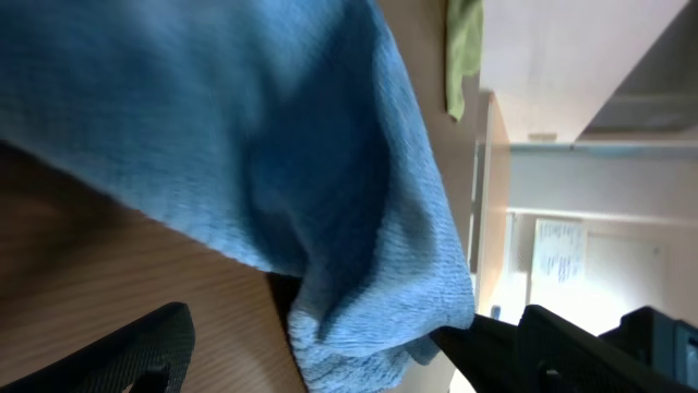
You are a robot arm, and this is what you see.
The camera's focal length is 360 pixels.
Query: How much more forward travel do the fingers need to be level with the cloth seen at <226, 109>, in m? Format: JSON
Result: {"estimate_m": 0.078}
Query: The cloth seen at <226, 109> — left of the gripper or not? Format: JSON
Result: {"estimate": true}
